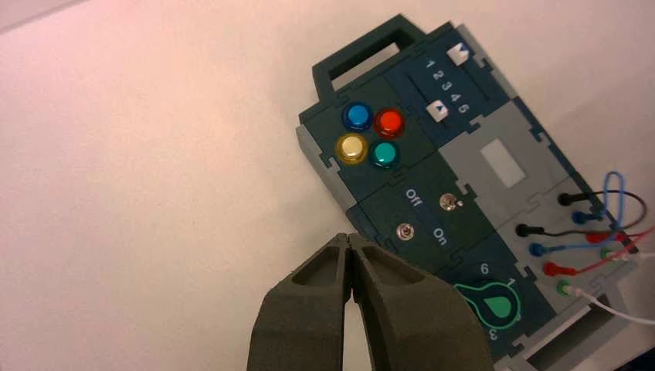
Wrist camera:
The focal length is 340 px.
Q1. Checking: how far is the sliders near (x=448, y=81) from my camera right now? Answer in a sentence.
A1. The distance between the lens and the sliders near (x=448, y=81) is 13 in.

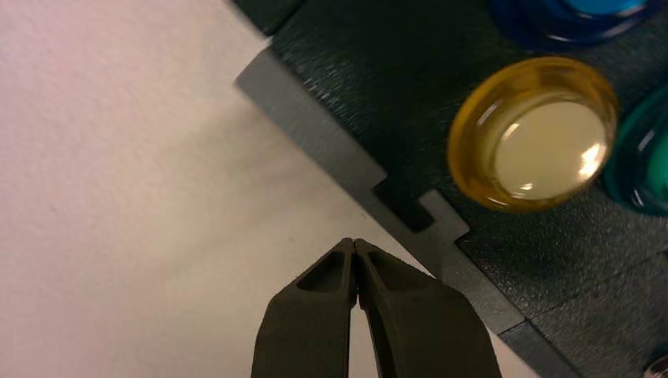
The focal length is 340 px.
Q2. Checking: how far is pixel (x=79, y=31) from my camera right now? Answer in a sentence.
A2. The distance between the lens and pixel (x=79, y=31) is 5 in.

